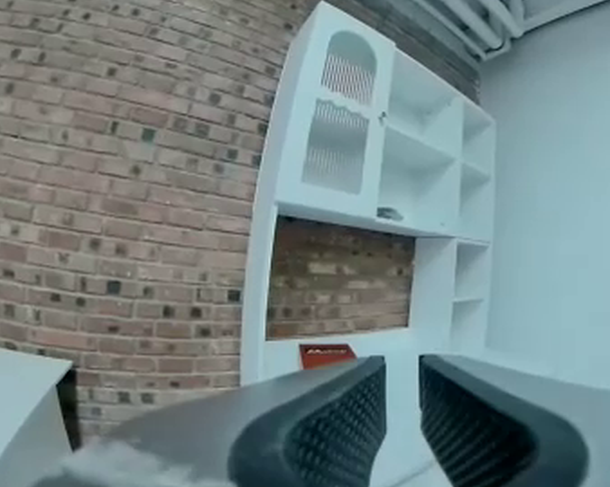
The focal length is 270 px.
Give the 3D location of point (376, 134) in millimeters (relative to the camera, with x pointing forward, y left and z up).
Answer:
(756, -201, 329)

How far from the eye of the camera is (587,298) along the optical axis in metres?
0.78

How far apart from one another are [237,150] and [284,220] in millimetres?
291

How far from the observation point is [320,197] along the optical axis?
2.299ft

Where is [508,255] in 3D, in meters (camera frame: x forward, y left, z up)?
(1.167, -1.048, -0.085)

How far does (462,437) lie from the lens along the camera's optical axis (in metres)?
0.07

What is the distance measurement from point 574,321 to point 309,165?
1318mm

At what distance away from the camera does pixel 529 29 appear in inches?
37.70

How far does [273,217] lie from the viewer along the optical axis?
67.7cm

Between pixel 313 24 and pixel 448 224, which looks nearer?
pixel 313 24

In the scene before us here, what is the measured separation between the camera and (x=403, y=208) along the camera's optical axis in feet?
3.64

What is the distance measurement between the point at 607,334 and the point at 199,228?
1662 millimetres

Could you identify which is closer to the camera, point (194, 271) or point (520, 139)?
point (194, 271)

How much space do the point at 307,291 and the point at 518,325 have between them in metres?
1.07

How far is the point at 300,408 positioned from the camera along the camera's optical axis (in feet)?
0.25

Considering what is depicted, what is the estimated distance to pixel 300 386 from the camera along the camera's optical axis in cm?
9.2

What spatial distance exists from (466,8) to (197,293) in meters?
1.77

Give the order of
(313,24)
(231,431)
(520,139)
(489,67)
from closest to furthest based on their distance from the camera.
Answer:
1. (231,431)
2. (313,24)
3. (520,139)
4. (489,67)

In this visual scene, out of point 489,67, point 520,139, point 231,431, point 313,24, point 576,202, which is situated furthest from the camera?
point 489,67

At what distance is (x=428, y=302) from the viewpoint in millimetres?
1031

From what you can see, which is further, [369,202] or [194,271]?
[194,271]

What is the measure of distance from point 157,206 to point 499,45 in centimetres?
187.2

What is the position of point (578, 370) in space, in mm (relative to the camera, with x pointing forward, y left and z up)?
(778, -1168, -640)
